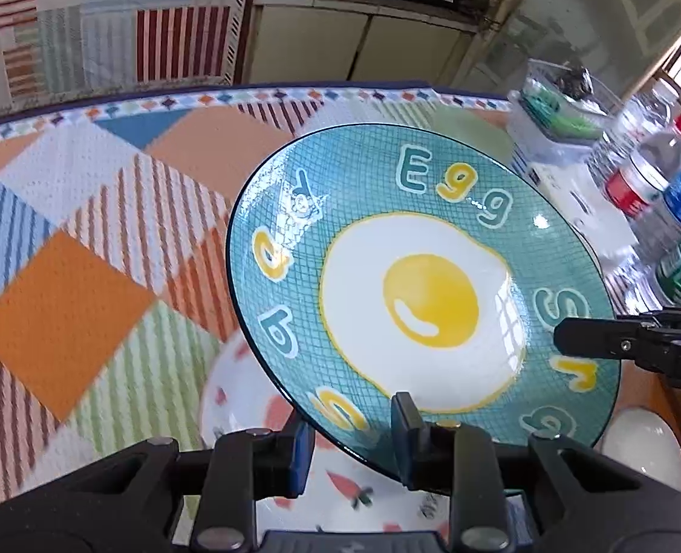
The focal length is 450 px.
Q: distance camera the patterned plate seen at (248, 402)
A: 283 millimeters
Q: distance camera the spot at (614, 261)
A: 451 millimeters
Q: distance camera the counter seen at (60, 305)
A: 312 millimeters
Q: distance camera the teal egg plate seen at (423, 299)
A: 206 millimeters
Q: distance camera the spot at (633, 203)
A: 457 millimeters
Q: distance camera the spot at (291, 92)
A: 530 millimeters
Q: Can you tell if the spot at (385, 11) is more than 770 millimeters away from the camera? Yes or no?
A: yes
